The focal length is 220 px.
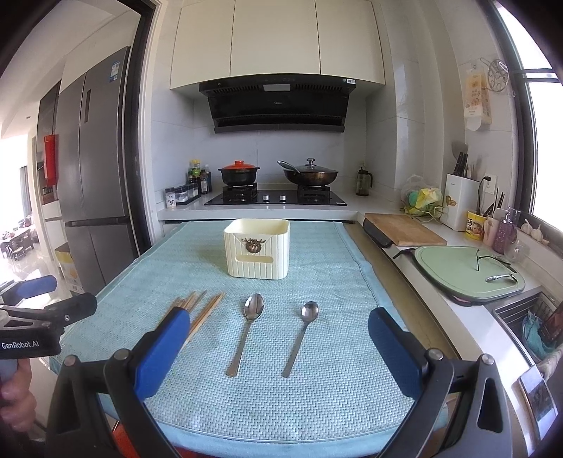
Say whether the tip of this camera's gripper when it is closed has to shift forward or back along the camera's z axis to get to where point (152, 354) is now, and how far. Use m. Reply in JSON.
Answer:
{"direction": "back", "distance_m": 0.061}

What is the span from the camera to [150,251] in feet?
2.329

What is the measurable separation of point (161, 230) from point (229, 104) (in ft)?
2.833

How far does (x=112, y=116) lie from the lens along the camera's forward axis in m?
0.751

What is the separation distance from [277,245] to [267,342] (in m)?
0.232

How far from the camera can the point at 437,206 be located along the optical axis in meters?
0.789

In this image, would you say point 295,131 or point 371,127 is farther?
point 295,131

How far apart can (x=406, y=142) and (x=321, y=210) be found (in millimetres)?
600

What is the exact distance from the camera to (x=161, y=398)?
22.5 cm

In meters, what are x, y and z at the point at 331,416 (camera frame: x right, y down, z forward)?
(0.073, 0.234, 0.216)

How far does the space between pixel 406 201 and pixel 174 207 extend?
1.219m

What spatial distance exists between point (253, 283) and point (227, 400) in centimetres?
31.9

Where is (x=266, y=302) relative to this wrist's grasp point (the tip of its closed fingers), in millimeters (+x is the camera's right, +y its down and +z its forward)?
(-27, 93, 334)

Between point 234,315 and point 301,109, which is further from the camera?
point 301,109

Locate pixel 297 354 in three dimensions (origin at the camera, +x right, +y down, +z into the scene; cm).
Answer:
(3.3, 18.6, 33.1)

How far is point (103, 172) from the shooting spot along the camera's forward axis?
2.871 feet

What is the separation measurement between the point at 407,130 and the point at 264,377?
3.918ft

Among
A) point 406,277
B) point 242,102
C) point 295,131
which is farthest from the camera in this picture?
point 295,131

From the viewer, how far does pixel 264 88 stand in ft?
3.348

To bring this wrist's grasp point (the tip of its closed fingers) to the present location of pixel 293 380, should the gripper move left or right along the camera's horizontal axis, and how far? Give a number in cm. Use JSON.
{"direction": "right", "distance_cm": 2.2}

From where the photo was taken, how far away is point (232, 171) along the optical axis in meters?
1.146

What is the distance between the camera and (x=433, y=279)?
15.48 inches

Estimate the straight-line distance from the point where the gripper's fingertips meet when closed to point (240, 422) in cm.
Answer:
22.3

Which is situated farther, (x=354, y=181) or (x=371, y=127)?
(x=354, y=181)

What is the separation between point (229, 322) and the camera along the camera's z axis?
15.55 inches

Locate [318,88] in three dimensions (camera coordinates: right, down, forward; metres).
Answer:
(0.237, -0.903, 1.006)

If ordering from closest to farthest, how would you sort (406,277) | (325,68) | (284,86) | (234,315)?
(234,315) < (406,277) < (325,68) < (284,86)
